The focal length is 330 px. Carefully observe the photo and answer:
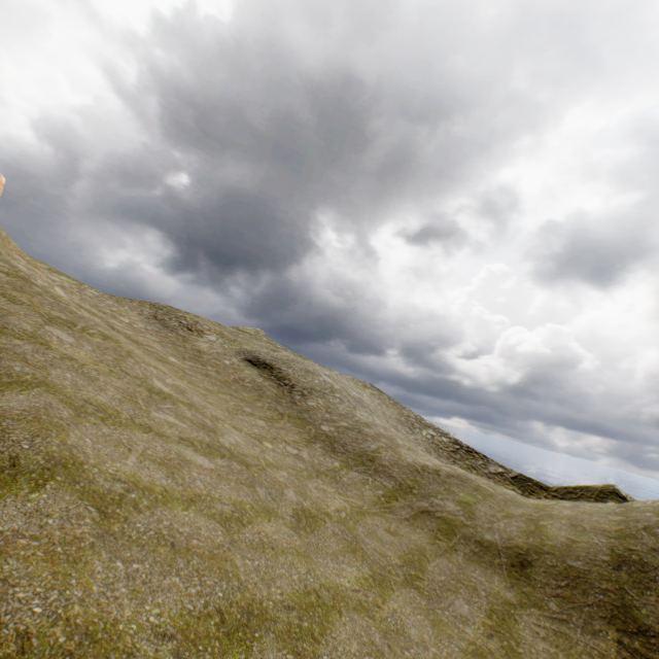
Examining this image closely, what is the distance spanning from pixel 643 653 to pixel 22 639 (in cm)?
1552

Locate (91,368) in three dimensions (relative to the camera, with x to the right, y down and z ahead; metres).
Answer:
(-8.02, 1.30, 11.09)

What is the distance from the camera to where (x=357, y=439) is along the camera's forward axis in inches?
888

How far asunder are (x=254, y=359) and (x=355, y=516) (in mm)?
22266

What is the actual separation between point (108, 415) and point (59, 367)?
2.23m

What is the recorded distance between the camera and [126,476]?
24.3 ft

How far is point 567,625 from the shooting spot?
418 inches

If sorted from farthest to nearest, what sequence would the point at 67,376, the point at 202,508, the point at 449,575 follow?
the point at 449,575 > the point at 67,376 > the point at 202,508

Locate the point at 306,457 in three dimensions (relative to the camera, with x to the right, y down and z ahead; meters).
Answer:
(-1.29, 7.12, 18.31)

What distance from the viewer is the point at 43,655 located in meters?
3.89

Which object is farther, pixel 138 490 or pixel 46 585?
pixel 138 490

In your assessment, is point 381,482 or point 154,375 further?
point 381,482

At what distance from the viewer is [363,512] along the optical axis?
14898 mm

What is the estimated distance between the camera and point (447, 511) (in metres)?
16.4

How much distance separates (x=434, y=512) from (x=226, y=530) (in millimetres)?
11735

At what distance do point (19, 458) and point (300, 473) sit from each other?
11.6 meters

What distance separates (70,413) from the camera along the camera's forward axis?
26.4 ft

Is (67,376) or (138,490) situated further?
(67,376)

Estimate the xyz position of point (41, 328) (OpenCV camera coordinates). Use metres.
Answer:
(-9.89, -0.02, 11.33)

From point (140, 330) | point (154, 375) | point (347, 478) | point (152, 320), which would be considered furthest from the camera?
point (152, 320)

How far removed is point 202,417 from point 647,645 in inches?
662

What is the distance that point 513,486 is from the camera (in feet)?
118

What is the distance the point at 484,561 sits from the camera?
13492 mm
